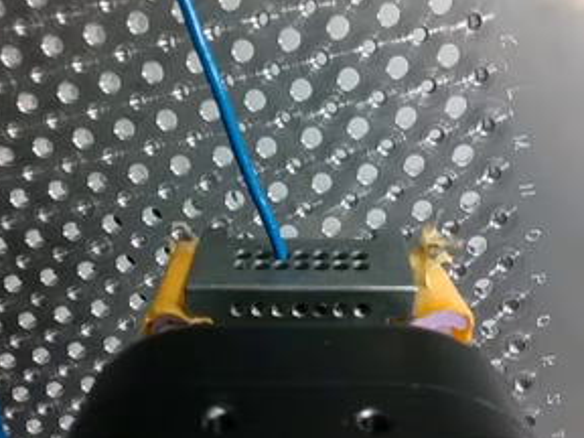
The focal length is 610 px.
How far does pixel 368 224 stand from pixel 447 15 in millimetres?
90

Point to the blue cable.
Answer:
[226,120]

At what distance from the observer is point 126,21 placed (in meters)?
0.254

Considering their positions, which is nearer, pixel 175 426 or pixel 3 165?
pixel 175 426

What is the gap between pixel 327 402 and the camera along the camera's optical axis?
7.4 centimetres

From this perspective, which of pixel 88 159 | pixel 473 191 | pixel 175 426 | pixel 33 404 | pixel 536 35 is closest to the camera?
pixel 175 426

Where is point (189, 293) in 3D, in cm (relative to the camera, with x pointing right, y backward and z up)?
(-2.0, -11.7, -1.4)

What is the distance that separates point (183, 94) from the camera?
26.1 centimetres

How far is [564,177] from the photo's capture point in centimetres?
24.7

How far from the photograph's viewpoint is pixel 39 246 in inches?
11.52

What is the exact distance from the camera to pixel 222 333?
0.086m

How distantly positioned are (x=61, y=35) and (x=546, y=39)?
0.197 metres

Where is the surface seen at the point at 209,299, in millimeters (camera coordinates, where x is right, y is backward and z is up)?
(-16, -117, -16)

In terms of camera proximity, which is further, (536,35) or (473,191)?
(473,191)

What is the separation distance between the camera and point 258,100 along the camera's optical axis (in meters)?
0.256

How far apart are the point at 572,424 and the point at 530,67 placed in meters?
0.164

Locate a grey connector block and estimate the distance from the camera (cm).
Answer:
(297, 270), 11.9 cm

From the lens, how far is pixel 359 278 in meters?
0.116

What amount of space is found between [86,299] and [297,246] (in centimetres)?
20.1
